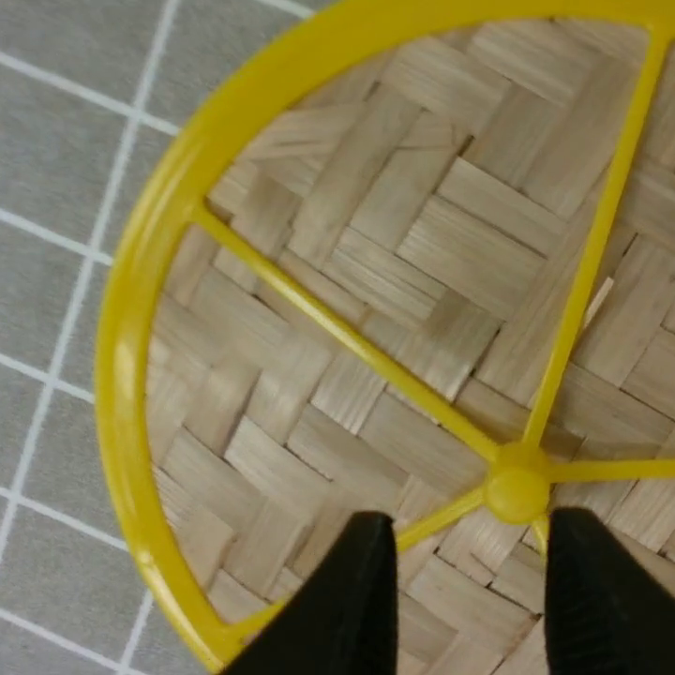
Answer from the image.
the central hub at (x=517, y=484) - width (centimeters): 1.4
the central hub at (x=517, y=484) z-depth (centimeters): 19.1
